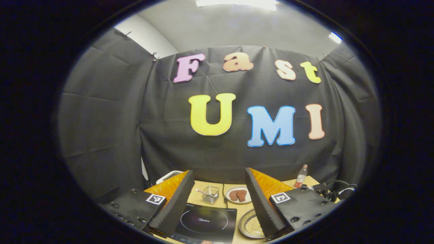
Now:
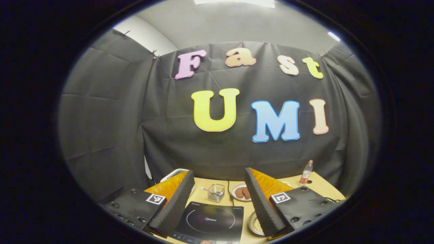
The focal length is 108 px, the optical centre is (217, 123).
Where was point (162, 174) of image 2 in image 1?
[158, 175]
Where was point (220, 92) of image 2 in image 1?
[217, 96]
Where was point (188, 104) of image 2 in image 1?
[185, 107]
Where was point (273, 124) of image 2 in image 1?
[268, 129]
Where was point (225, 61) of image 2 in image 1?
[223, 66]
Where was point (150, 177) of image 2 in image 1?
[147, 178]
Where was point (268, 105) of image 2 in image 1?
[263, 110]
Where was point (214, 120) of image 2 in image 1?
[210, 125]
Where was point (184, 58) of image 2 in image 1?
[183, 62]
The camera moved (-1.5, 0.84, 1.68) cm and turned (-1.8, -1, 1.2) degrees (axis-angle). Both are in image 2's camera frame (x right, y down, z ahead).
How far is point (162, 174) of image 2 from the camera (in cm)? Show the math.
Same point in image 1: (158, 175)
Lens distortion: too large to triangulate
Depth ~ 87.3 cm
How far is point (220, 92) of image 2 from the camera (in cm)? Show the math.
Same point in image 1: (217, 96)
Lens distortion: too large to triangulate
Depth ~ 78.8 cm
